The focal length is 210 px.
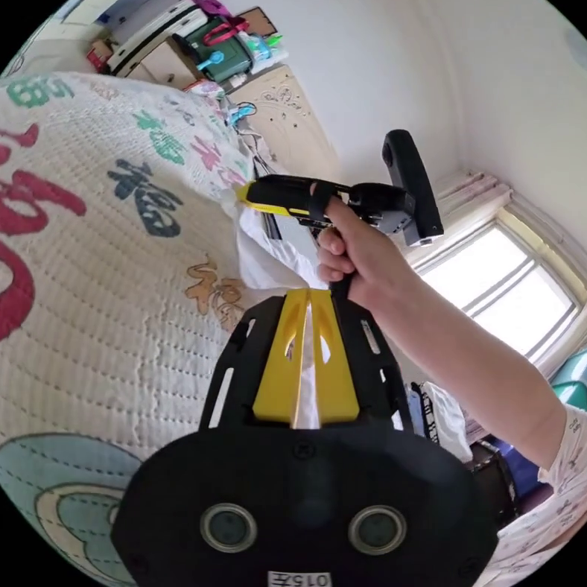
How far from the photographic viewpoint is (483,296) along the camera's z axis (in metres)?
2.128

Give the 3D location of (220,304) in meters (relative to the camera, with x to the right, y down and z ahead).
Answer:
(-0.087, 0.013, 0.244)

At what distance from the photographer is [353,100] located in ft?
6.268

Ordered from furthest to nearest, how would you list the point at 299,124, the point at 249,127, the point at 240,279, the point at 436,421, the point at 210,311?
the point at 299,124 > the point at 249,127 > the point at 436,421 > the point at 240,279 > the point at 210,311

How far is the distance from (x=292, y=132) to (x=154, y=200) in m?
2.639

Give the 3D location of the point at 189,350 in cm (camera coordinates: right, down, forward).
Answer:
(-9.3, 5.1, 17.2)

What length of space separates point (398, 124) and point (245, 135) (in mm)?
2281

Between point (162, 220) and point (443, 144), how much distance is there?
13.734ft

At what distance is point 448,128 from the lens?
7.108 ft

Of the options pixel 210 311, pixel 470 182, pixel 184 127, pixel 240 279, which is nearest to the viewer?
pixel 210 311

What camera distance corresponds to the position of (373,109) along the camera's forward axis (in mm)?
1999

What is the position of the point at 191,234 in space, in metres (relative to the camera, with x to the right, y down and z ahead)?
(-0.137, -0.078, 0.257)

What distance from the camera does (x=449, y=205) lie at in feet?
8.258

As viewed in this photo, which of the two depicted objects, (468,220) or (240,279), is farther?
(468,220)

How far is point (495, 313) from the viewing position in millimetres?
1968

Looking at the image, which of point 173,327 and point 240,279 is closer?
point 173,327

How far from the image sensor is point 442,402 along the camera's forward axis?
3.326 ft

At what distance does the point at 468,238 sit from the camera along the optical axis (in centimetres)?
257.3

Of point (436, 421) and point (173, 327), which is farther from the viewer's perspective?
point (436, 421)

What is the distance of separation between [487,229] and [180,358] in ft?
13.994

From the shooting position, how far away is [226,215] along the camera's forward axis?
36.0cm

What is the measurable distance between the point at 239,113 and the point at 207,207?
1.756 metres

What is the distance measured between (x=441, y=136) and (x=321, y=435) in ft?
13.689
